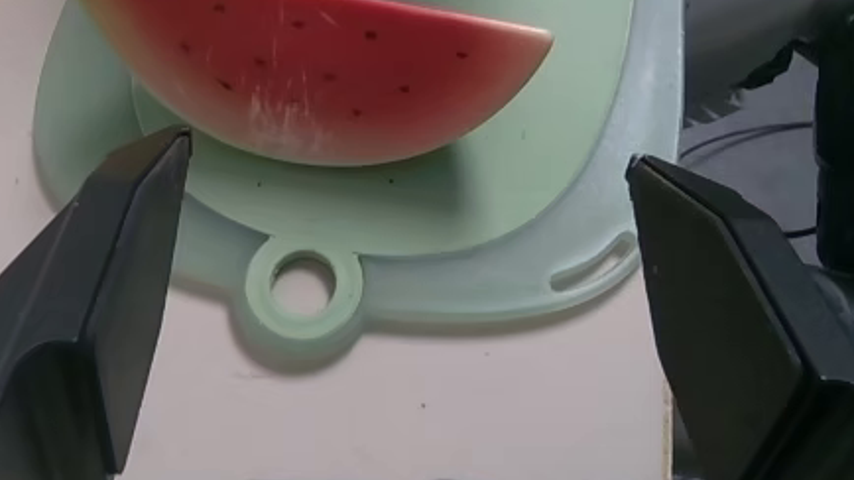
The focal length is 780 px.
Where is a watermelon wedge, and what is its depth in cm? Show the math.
Location: (296, 73)
Endpoints: (107, 36), (497, 110)
Span in the image = sqrt((497 - 107)^2 + (110 - 36)^2) = 397 px
Actual span: about 10.6 cm
Distance from the camera = focal length * actual span / span in the image = 780 * 10.6 / 397 = 20.8 cm
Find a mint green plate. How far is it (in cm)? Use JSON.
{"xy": [506, 223], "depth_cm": 22.3}
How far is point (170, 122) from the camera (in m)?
0.24
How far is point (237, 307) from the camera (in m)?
0.22
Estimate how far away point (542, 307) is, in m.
0.21
